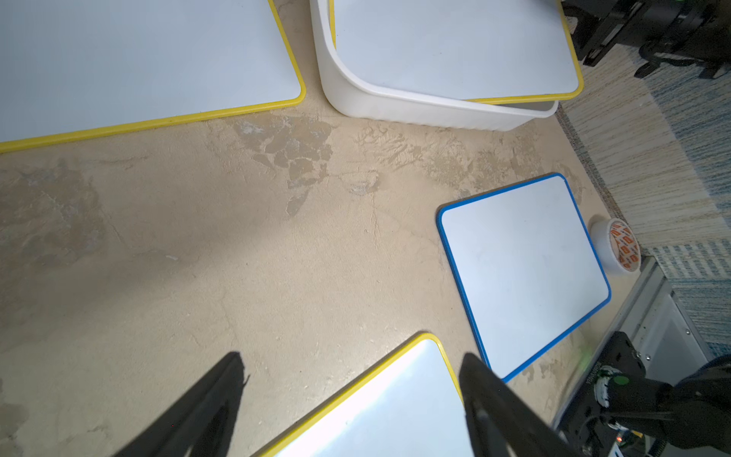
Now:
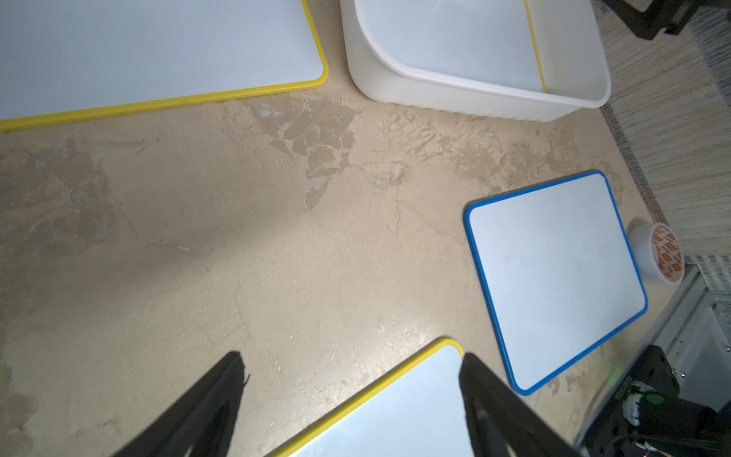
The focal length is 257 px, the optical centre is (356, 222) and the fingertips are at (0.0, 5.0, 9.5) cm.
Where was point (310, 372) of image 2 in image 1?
[295, 371]
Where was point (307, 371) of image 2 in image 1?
[293, 370]
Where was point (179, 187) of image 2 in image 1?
[167, 200]
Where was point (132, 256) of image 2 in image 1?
[121, 266]
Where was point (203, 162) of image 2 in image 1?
[189, 177]
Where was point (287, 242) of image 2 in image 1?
[271, 247]
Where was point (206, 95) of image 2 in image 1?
[192, 115]
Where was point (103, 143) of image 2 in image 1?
[93, 162]
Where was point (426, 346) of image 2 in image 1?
[406, 341]
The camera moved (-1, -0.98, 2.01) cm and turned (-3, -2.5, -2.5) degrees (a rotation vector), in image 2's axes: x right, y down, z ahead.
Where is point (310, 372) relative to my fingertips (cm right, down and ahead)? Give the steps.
Same point in image 1: (295, 371)
Lens distortion: small
With the camera's turn undone = (295, 371) rotated by (3, 2.5, 2.5) degrees = (302, 350)
Disparity in y = 350 - 372 = -22 px
Pixels from centre = 350 - 222 = 128 px
Depth = (focal length * move down - pixels from centre * move ahead) / disparity = (257 * (-0.98) - 128 * 2.01) / (-22) = (-251.86 - 257.28) / (-22) = -509.14 / (-22) = 23.1 cm
Right of the camera ≈ -4.1 cm
Down from the camera ≈ 12.7 cm
Offset = (right, down, depth) - fingertips = (-4.1, 12.7, 23.1) - (0.0, 5.0, 9.5) = (-4.1, 7.7, 13.6) cm
Between the fingers? no
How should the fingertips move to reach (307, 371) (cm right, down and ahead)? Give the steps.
Same point in image 1: (293, 370)
Lens distortion: small
With the camera's turn undone = (293, 370) rotated by (3, 2.5, 2.5) degrees = (300, 349)
Disparity in y = 349 - 371 = -22 px
Pixels from centre = 349 - 222 = 127 px
Depth = (focal length * move down - pixels from centre * move ahead) / disparity = (257 * (-0.98) - 127 * 2.01) / (-22) = (-251.86 - 255.27) / (-22) = -507.13 / (-22) = 23.1 cm
Right of the camera ≈ -4.3 cm
Down from the camera ≈ 12.7 cm
Offset = (right, down, depth) - fingertips = (-4.3, 12.7, 23.1) - (0.0, 5.0, 9.5) = (-4.3, 7.7, 13.6) cm
Between the fingers? no
